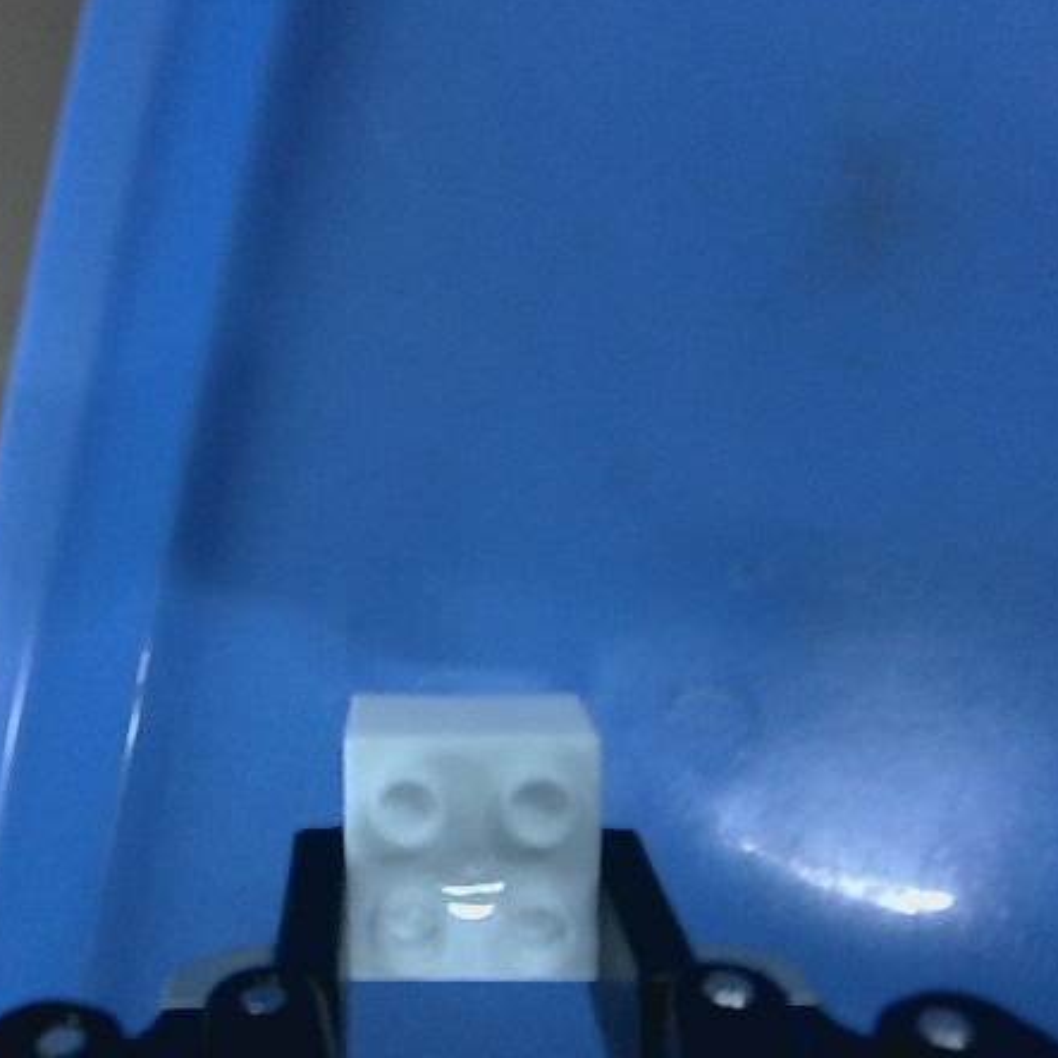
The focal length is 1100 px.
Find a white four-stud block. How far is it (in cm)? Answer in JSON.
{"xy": [471, 837], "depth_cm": 14.8}
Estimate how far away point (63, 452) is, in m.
0.184
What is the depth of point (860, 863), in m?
0.202
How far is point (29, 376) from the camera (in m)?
0.180
